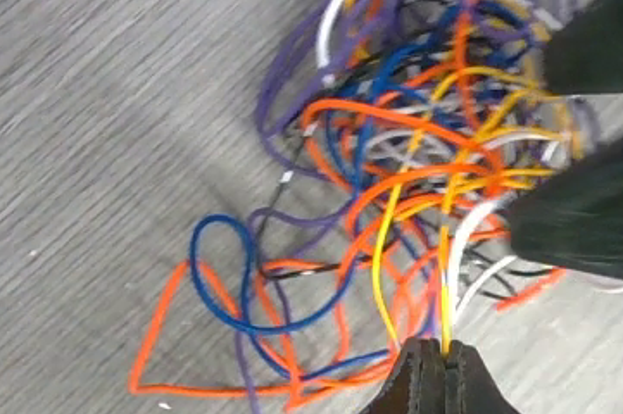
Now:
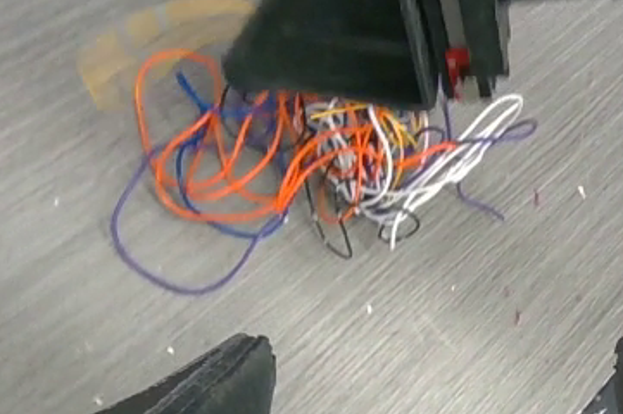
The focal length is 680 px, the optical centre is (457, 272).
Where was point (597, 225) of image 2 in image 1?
out of view
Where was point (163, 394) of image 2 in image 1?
on the gripper
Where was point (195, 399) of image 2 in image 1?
on the gripper
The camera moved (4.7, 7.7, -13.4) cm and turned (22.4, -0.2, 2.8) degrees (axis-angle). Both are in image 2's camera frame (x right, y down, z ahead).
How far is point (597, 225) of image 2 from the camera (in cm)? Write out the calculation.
Match in image 1: out of view, so can't triangulate
Depth by eye: about 42.0 cm
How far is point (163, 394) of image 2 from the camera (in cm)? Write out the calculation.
Match in image 1: it moves with the camera, so can't triangulate
Depth by eye: about 10.9 cm
